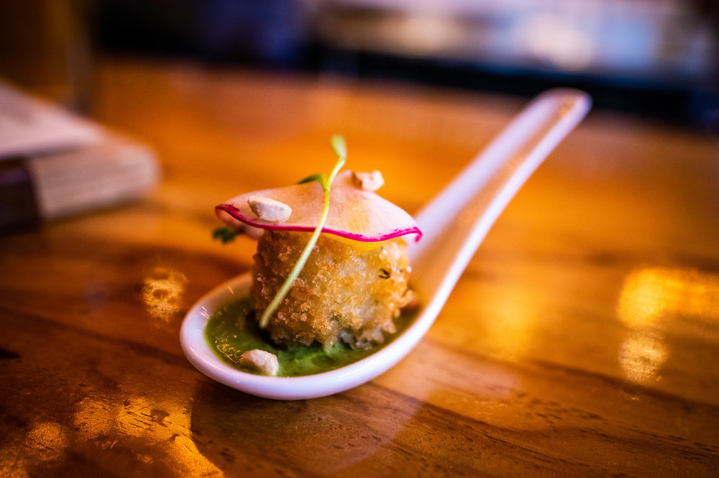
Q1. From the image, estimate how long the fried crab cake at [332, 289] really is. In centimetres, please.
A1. Around 2.9 centimeters.

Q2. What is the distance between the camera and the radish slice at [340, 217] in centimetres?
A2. Around 11.2 centimeters.

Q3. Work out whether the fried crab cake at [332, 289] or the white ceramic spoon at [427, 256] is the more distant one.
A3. The white ceramic spoon.

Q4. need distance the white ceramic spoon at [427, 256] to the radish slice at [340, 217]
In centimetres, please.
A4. Around 4.3 centimeters.

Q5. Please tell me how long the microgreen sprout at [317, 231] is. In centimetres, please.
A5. Around 3.5 centimeters.

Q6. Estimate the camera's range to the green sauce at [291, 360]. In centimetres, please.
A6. Around 11.3 centimeters.

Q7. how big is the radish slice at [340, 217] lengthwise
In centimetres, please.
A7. Around 3.6 centimeters.

